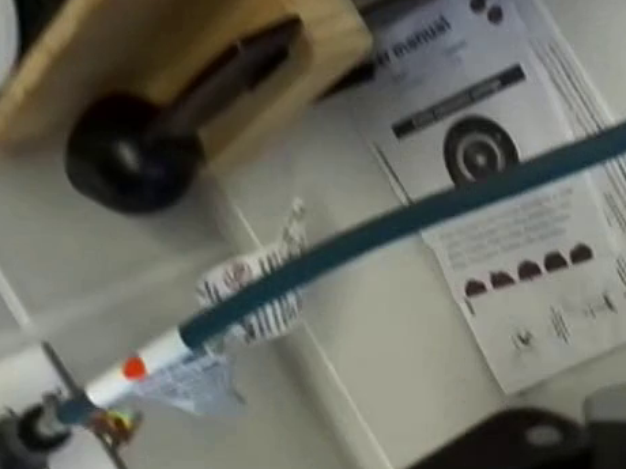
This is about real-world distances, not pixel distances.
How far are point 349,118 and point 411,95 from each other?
4.6 cm

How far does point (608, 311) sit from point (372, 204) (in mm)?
147

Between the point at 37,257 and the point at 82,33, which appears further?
the point at 37,257

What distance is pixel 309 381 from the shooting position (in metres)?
0.637

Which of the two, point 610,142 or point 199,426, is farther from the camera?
point 199,426

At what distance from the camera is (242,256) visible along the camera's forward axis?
641mm

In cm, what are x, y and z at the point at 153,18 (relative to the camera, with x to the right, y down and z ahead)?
(-6.3, -8.9, 43.5)

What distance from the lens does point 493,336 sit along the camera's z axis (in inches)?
20.39

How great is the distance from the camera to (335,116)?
54.4 cm

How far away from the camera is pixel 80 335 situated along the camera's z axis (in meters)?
0.592

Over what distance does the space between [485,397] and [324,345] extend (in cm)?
11.8

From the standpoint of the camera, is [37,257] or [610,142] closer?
[610,142]

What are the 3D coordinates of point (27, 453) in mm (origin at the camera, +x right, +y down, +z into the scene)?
(-140, 111, 539)

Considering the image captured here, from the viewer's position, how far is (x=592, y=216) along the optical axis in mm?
453

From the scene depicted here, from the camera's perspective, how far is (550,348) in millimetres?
495

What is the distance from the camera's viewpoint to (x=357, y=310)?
582 mm

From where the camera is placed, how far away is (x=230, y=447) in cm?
61.2

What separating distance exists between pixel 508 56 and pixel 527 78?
0.014m

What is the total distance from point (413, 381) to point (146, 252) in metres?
0.179

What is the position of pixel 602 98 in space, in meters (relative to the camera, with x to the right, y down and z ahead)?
(0.130, -0.062, 0.437)

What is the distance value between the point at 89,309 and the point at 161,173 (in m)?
0.131

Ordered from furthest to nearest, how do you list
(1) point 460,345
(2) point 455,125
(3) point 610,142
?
(1) point 460,345, (2) point 455,125, (3) point 610,142

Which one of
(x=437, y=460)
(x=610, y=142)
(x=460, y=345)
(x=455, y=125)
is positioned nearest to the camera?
(x=437, y=460)
